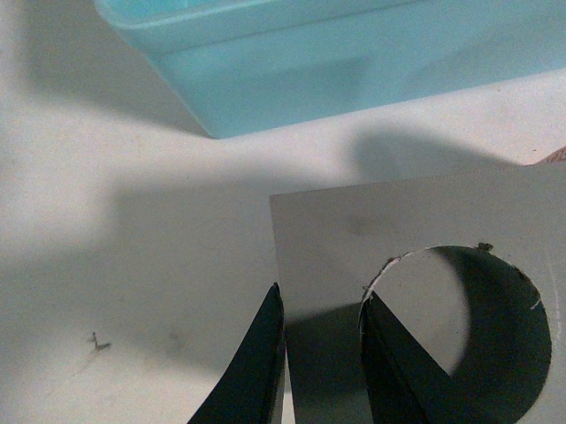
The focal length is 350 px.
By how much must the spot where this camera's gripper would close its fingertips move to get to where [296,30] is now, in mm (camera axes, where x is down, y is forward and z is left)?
(-82, 13, 4)

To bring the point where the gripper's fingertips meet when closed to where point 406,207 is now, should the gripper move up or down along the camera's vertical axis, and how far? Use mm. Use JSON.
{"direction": "up", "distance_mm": 24}

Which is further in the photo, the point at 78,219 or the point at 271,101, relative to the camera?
the point at 78,219

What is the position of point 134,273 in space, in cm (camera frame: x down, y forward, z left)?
(3.1, 19.3, 8.1)

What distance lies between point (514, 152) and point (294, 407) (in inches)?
7.49

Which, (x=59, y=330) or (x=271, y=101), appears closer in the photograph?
(x=271, y=101)

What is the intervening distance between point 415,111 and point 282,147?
81 millimetres

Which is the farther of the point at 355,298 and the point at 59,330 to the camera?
the point at 59,330

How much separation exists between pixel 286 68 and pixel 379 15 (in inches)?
1.51

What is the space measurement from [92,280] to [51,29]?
174 mm

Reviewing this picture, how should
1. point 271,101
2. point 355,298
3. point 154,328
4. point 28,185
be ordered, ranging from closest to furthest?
point 355,298 → point 271,101 → point 154,328 → point 28,185

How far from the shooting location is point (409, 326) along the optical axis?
0.104m

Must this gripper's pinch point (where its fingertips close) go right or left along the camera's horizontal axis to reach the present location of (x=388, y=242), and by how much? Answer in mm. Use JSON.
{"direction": "right", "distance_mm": 19}

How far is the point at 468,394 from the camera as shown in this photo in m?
0.103

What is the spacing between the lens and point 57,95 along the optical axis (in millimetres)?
223

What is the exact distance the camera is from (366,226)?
0.095 metres

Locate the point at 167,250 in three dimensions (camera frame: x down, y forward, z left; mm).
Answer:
(19, 196, 64)

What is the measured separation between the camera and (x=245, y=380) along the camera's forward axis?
6.6cm

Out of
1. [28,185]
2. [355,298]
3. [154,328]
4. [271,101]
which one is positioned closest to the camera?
[355,298]

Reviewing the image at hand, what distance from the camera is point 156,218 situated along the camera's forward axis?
200 millimetres

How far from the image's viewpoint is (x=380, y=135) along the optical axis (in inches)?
8.07

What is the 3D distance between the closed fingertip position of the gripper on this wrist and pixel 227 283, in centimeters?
9.8

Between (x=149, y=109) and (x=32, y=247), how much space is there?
105 mm

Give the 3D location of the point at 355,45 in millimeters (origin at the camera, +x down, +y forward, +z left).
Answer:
(-64, 131, -27)

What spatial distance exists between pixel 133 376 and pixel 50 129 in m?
0.156

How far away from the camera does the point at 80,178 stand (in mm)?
208

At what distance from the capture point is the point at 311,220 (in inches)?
3.76
